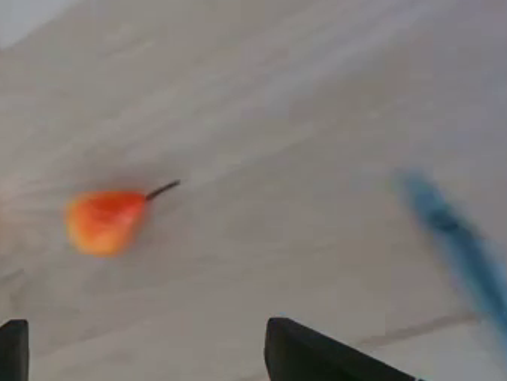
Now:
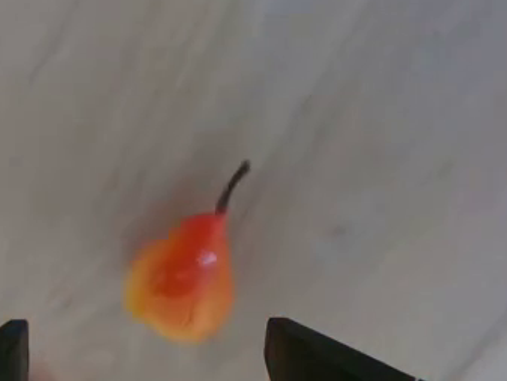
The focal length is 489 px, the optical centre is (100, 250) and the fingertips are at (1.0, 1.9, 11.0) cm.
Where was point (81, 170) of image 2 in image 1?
[92, 125]
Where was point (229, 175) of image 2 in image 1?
[165, 182]
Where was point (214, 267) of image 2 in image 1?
[129, 224]
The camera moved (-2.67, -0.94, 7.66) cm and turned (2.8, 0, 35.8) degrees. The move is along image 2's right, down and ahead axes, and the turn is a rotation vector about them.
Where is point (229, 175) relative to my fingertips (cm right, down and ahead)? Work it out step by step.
In image 1: (165, 182)
Lens distortion: small
Corrected for the turn = (165, 182) rotated by (-2.8, 0, -35.8) degrees = (120, 180)
Parallax in x = 120 − 229 = -109 px
Pixels from centre = 120 − 100 = 20 px
Depth = (focal length × move right − pixels from centre × move ahead) ÷ parallax = (489 × (-2.67) − 20 × 7.66) ÷ (-109) = (-1305.63 − 153.2) ÷ (-109) = -1458.83 ÷ (-109) = 13.4 cm
Right of the camera = (x − centre x) × depth ÷ focal length = (229 − 100) × 13.4 ÷ 489 = 3.5 cm
Down from the camera = (y − centre y) × depth ÷ focal length = (175 − 250) × 13.4 ÷ 489 = -2.1 cm
From the fingertips = (right, down, depth) − fingertips = (3.5, -2.1, 13.4) − (1.0, 1.9, 11.0) = (2.5, -4.0, 2.4) cm
Between the fingers? no
